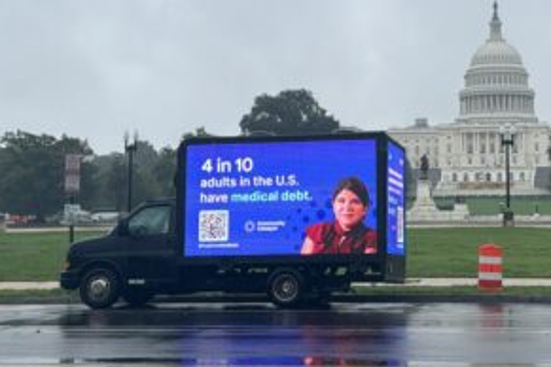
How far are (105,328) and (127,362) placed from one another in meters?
4.70

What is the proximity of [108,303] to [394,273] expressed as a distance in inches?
232

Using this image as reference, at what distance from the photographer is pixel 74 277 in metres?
23.2

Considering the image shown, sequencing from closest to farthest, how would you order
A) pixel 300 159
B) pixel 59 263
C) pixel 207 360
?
pixel 207 360
pixel 300 159
pixel 59 263

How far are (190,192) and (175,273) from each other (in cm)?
168

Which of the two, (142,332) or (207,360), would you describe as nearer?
(207,360)

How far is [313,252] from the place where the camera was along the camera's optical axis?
2224cm

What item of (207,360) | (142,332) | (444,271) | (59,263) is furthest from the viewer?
(59,263)

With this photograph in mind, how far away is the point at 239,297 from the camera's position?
1003 inches

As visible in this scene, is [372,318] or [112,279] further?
[112,279]

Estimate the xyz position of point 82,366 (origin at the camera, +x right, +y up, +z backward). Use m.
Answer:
(-2.33, -2.21, -13.83)

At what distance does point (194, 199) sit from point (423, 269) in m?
10.2

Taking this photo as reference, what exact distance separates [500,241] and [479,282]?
79.7ft

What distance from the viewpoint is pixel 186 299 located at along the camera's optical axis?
25.0 metres

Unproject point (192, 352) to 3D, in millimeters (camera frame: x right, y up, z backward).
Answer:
(-1091, -2243, -14926)

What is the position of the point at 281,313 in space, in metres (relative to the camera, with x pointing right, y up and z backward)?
(0.12, -2.49, -21.37)

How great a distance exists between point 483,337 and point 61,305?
11272 millimetres

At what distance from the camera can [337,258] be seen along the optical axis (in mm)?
22147

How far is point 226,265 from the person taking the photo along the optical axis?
22.5m

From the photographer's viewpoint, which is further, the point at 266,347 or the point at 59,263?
the point at 59,263

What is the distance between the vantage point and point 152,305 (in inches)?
943

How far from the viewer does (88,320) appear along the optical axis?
20.2 metres

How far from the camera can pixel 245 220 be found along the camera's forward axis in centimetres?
2254
